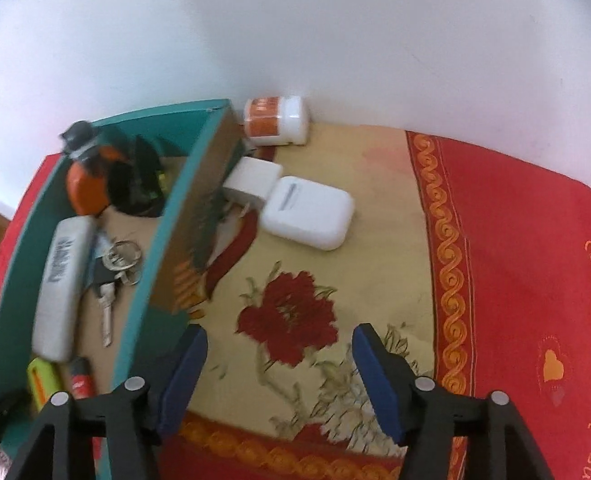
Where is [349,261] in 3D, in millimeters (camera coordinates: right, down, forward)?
(35, 14, 174)

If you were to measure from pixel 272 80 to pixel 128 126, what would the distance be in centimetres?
13.4

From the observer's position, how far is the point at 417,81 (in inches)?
6.74

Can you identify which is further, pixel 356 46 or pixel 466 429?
pixel 356 46

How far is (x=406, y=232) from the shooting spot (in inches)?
7.03

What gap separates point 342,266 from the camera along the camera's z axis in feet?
0.570

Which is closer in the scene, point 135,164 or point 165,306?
point 165,306

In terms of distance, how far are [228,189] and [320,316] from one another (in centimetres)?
10.6

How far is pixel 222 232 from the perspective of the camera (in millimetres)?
195

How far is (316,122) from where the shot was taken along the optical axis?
0.231 metres

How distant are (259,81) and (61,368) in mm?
297

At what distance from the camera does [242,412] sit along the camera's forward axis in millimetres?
139

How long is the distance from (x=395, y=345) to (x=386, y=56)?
0.635 ft

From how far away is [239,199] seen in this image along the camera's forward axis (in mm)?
196

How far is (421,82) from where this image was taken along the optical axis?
0.561 feet

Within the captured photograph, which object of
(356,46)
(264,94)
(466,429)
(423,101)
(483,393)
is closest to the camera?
(466,429)

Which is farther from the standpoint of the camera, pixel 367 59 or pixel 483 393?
pixel 367 59

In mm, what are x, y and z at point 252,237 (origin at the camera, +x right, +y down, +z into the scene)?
(-30, -1, 190)

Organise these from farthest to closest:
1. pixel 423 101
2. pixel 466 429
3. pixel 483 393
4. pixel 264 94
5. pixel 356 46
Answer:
pixel 264 94, pixel 423 101, pixel 356 46, pixel 483 393, pixel 466 429

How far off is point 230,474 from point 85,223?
0.747ft

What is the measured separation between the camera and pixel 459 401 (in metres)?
0.065

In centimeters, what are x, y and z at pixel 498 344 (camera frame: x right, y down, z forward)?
(13.4, 6.5, 13.6)

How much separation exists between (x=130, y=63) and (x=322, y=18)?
6.65 inches
